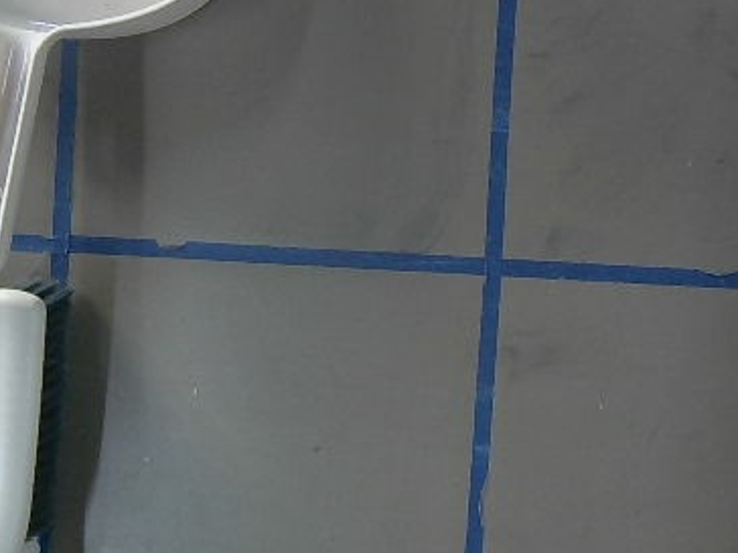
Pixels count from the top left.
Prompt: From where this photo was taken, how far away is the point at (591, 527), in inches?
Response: It's about 21.0 in away.

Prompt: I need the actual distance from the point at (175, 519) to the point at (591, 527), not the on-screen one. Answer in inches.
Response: approx 9.3 in

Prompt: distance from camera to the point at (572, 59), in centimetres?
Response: I'd say 51.8 cm.

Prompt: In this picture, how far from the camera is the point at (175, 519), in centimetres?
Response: It's roughly 54.1 cm from the lens.

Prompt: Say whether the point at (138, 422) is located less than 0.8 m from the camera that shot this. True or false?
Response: True.

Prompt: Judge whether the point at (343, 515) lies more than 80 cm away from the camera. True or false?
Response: False.

